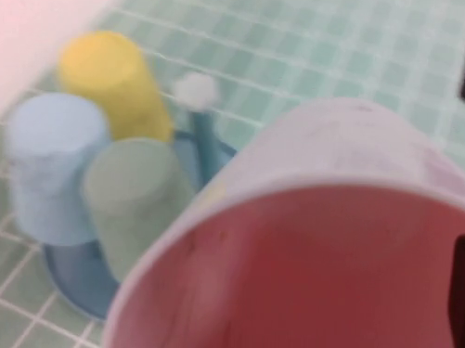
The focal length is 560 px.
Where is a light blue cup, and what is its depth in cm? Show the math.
Position in the image: (58, 131)
Edges: (41, 241), (65, 94)
Apparent size = √((65 - 41)² + (241 - 94)²) = 149 px
Real size ≈ 9.8 cm
Depth = focal length × real size / apparent size = 560 × 9.8 / 149 = 36.8 cm
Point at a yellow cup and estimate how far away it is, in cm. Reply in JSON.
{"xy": [101, 67], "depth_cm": 39.6}
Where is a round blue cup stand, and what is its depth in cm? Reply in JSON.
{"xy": [83, 277], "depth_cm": 41.5}
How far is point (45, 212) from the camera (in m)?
0.365
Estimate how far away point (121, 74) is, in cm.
39.4
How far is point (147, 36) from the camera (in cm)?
60.7
